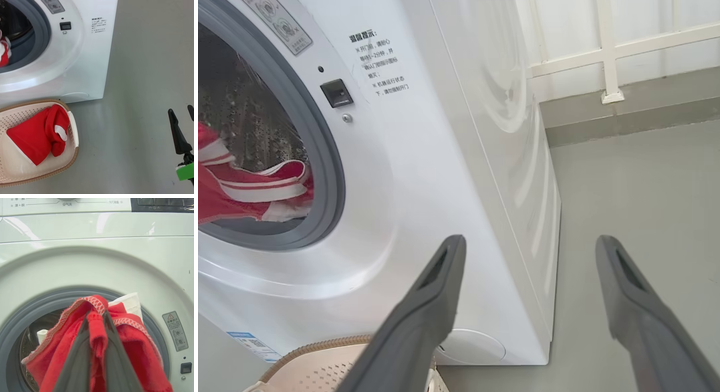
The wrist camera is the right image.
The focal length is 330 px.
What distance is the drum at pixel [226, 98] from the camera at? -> 70.3 cm
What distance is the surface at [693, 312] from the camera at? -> 45.6 cm
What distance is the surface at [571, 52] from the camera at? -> 108.1 cm
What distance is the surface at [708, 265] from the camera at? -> 51.0 cm
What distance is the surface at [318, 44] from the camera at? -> 29.0 cm
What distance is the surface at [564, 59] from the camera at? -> 107.4 cm
